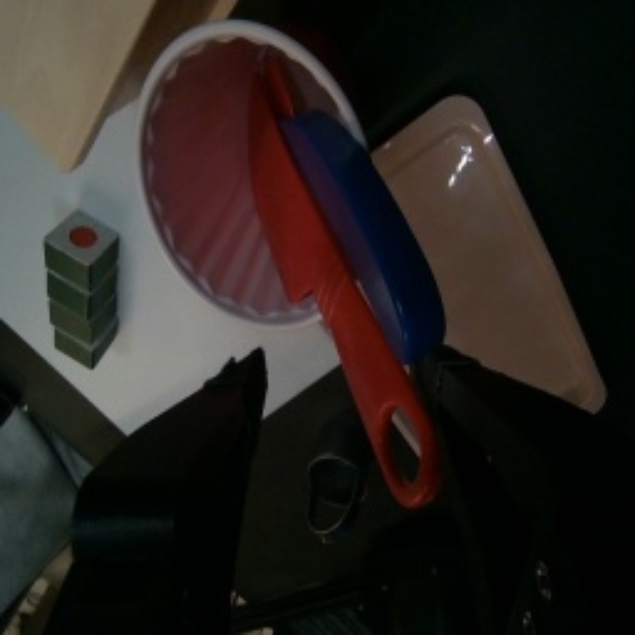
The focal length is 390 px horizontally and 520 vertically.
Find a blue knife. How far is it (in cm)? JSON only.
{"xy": [373, 236], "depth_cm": 12.1}
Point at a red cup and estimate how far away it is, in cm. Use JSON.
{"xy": [236, 187], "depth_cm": 22.5}
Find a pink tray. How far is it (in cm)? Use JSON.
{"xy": [509, 251], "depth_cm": 25.7}
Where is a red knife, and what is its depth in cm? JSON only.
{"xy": [346, 326], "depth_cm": 15.0}
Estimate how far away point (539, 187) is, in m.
0.237
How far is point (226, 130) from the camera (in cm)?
21.5
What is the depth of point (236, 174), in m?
0.227
